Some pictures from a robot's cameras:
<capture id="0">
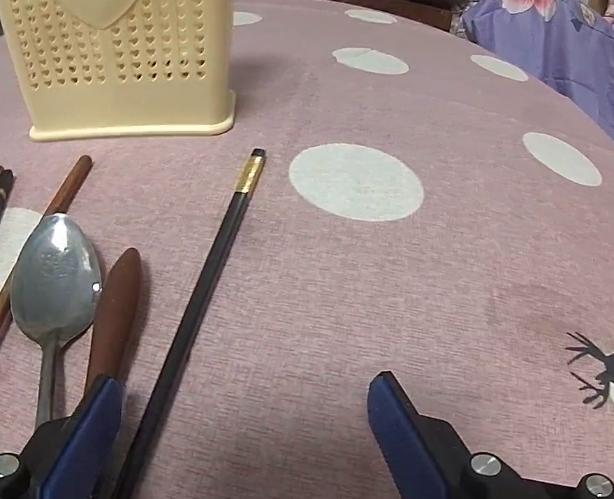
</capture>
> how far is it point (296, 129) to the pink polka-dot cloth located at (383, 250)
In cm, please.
10.9cm
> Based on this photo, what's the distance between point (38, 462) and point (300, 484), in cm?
7.4cm
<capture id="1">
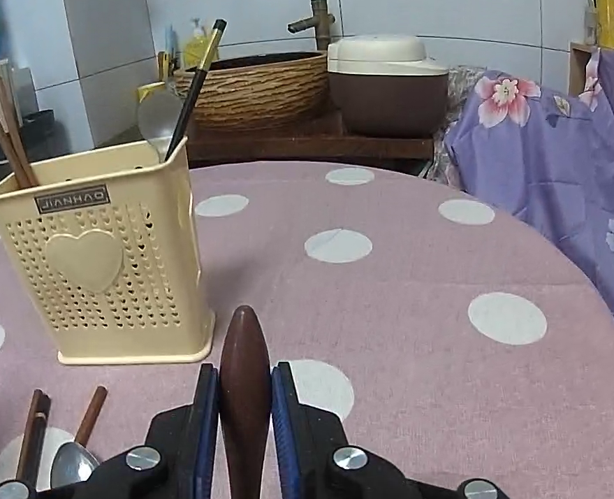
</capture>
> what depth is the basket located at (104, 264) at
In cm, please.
26.1cm
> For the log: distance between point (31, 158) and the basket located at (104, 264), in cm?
91.0cm
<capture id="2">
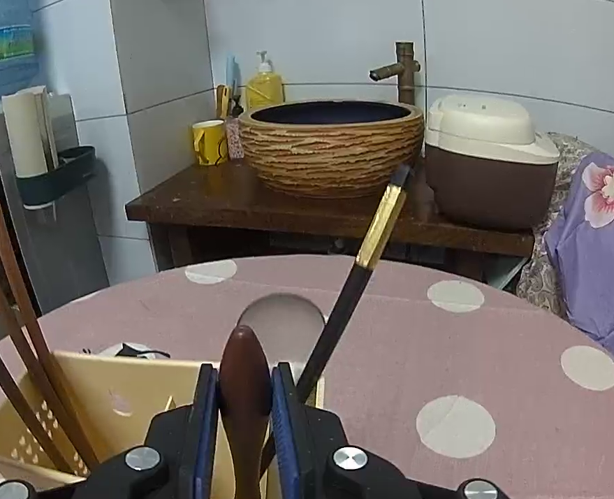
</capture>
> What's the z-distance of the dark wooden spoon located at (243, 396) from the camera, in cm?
11.3cm
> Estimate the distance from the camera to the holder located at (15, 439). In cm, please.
15.1cm
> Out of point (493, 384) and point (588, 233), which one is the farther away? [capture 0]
point (588, 233)
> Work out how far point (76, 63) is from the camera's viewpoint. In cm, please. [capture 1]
86.9cm
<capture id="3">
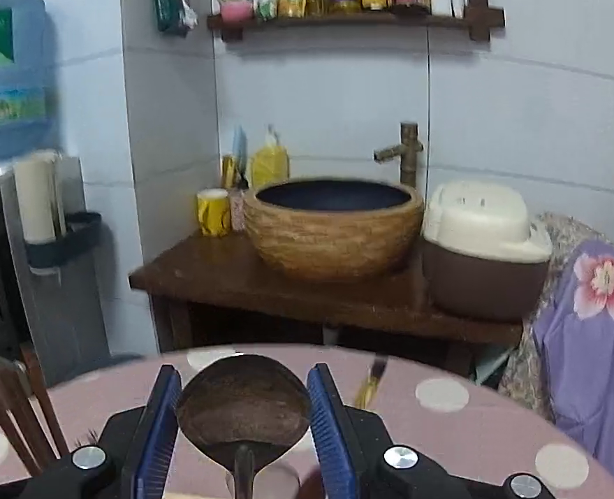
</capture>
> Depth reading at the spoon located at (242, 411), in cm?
11.1cm
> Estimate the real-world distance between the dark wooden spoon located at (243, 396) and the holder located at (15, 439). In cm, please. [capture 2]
13.1cm
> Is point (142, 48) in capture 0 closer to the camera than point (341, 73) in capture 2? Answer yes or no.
yes
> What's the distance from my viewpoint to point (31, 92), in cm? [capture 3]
73.9cm
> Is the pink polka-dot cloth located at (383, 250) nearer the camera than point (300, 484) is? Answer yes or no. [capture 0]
no
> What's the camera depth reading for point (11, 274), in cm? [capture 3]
72.4cm
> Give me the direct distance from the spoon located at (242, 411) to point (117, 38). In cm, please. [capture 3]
89.6cm
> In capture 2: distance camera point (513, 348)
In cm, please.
40.7cm
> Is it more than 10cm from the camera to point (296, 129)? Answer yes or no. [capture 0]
yes
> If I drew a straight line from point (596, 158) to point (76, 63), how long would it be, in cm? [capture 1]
118.3cm
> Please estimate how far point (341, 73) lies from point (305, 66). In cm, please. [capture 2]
9.7cm
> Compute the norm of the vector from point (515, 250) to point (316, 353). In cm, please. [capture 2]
60.7cm
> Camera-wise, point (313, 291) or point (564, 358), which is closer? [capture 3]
point (564, 358)
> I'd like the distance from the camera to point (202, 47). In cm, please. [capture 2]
107.3cm
